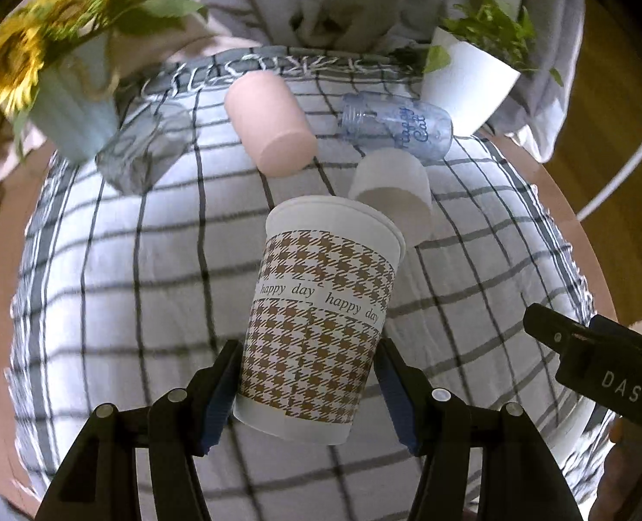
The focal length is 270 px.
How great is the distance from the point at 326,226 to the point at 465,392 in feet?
0.580

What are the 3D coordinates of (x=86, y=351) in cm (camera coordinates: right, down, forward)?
(-18.5, 6.8, 13.8)

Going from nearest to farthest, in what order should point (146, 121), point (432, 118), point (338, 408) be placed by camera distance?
point (338, 408) < point (146, 121) < point (432, 118)

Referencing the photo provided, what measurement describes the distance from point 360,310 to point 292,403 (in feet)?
0.133

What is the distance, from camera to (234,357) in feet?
0.306

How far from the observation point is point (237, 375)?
92mm

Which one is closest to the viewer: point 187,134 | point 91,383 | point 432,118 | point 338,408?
point 338,408

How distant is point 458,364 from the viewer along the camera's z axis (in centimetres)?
17.9

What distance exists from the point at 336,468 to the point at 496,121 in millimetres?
574

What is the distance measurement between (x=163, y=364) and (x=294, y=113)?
226 mm

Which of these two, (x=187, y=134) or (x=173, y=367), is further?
(x=187, y=134)

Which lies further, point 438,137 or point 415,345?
point 438,137

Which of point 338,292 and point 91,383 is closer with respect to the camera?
point 338,292

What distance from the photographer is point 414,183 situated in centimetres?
17.4

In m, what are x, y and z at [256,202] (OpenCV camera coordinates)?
(-0.056, -0.051, 0.223)

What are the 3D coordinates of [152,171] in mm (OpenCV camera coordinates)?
(-166, -93, 217)

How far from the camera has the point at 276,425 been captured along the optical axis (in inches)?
3.10

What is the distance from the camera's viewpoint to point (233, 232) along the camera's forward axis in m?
0.206

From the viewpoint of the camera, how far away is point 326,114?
1.012 feet

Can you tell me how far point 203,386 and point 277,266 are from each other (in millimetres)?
50

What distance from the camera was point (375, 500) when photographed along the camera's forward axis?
124mm

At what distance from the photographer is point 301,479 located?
12.8 centimetres

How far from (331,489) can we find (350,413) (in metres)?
0.099
